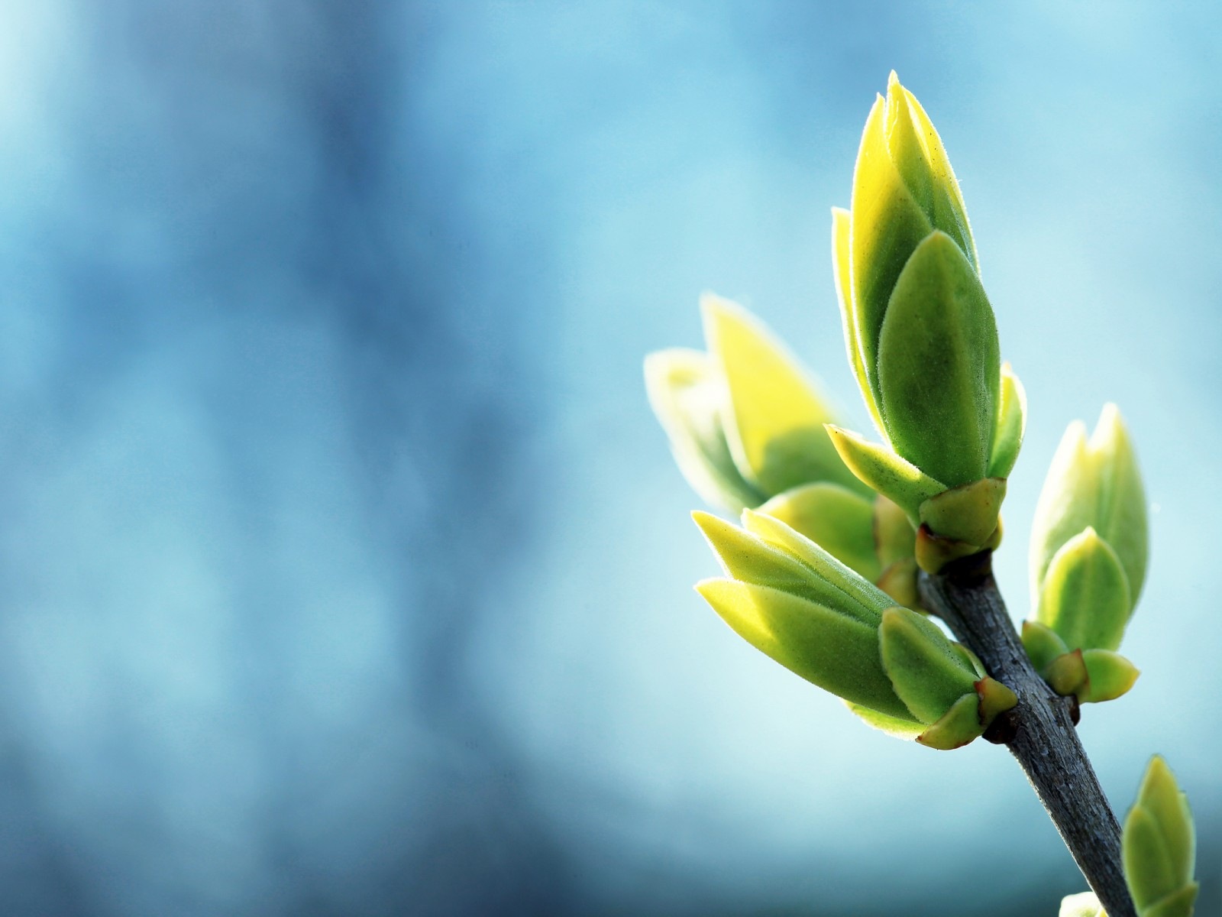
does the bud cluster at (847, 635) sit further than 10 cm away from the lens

no

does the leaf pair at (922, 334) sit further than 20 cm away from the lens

no

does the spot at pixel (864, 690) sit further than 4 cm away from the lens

yes

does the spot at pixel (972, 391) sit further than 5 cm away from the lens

yes

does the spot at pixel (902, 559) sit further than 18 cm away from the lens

no

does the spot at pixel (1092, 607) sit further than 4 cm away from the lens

yes

